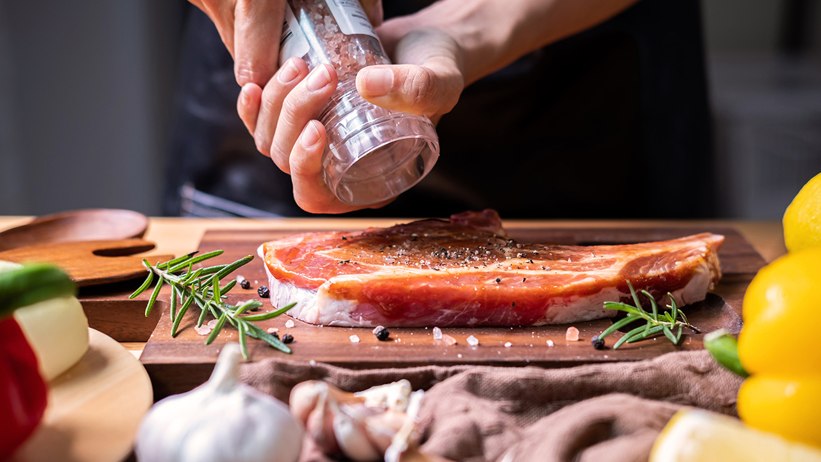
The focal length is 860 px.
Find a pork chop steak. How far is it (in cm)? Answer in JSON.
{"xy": [473, 275], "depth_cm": 40.4}
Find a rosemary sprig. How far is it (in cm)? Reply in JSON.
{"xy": [208, 298], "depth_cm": 40.4}
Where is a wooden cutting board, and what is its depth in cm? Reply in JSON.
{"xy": [416, 345], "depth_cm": 38.0}
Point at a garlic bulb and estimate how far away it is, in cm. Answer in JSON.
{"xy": [356, 418], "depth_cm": 29.9}
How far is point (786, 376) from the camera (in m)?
0.290
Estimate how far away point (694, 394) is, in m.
0.339
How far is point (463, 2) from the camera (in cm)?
54.0
